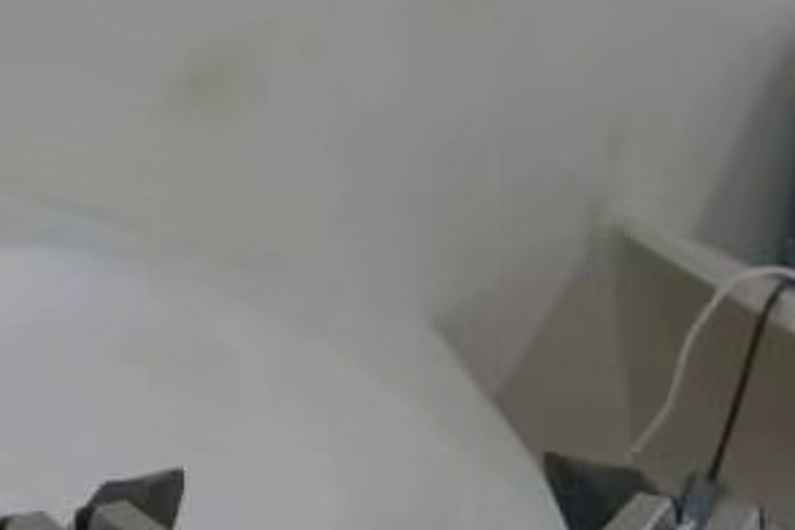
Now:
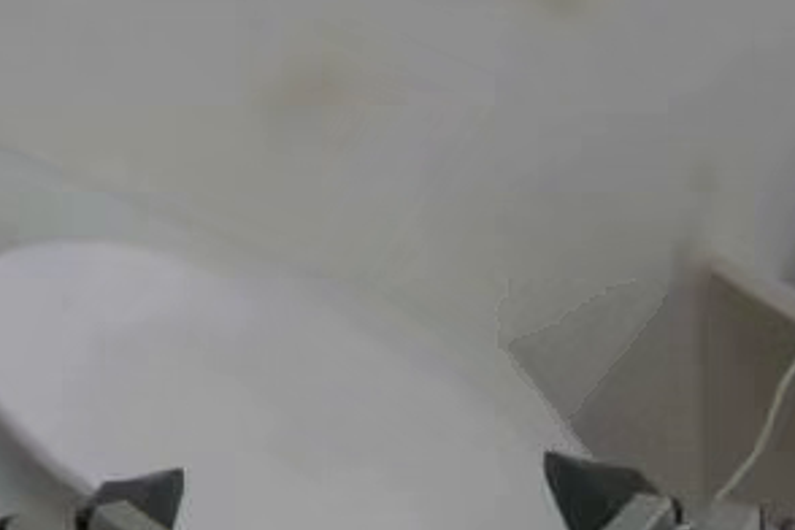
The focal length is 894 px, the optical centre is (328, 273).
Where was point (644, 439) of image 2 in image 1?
[570, 402]
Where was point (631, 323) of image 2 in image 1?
[550, 289]
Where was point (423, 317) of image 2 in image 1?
[344, 297]
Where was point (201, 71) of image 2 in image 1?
[103, 63]
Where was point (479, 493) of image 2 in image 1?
[387, 472]
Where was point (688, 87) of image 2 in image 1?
[591, 55]
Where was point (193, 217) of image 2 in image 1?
[106, 211]
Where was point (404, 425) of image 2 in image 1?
[314, 409]
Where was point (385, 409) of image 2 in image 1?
[295, 394]
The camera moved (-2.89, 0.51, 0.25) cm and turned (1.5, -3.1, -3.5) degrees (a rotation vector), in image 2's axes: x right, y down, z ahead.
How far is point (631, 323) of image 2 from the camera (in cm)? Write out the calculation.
Same point in image 1: (550, 289)
Lens distortion: small
Without the rotation = (550, 289) rotated by (-1.5, 3.1, 3.5) degrees = (600, 328)
Disparity in x = 600 - 631 = -31 px
Pixels from centre = 600 - 328 = 272 px
Depth = (focal length * move right - pixels from centre * move ahead) / disparity = (894 * (-2.89) - 272 * 0.25) / (-31) = (-2583.66 - 68) / (-31) = -2651.66 / (-31) = 85.5 cm
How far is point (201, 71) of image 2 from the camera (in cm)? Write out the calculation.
Same point in image 1: (103, 63)
Lens distortion: small
Without the rotation = (103, 63) rotated by (-1.5, 3.1, 3.5) degrees = (167, 78)
Disparity in x = 167 - 201 = -34 px
Pixels from centre = 167 - 328 = -161 px
Depth = (focal length * move right - pixels from centre * move ahead) / disparity = (894 * (-2.89) - (-161) * 0.25) / (-34) = (-2583.66 - (-40.25)) / (-34) = -2543.41 / (-34) = 74.8 cm
